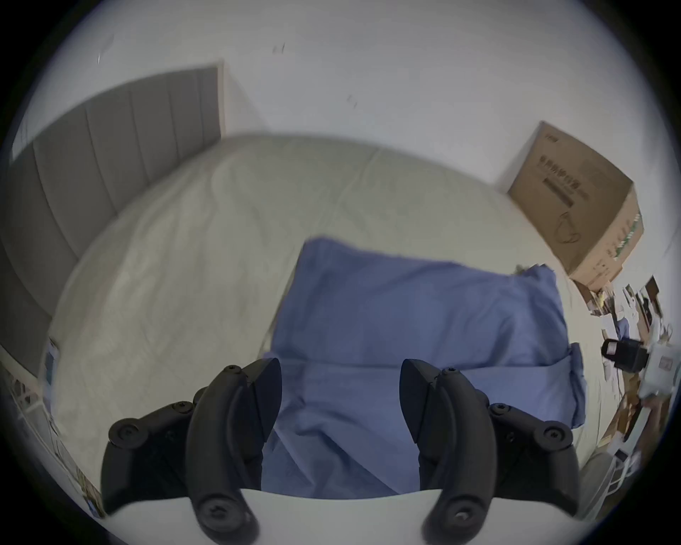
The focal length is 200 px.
(1) Measured from the camera, is pixel (326, 403) farther than pixel (219, 131)?
Solution: no
(2) Looking at this photo, is pixel (320, 289) or pixel (199, 216) farther from where the picture was taken?
Solution: pixel (199, 216)
(3) How much distance separates the camera from pixel (416, 336)? Round it.
Solution: ~0.23 m
(4) Pixel (235, 387) — depth? Round it.
Solution: ~0.07 m
(5) What distance separates pixel (416, 393) from the camera? Round it.
Solution: ~0.09 m
(6) Could you work out the distance between pixel (326, 403) and pixel (219, 131)? Round it.
Solution: ~1.06 m
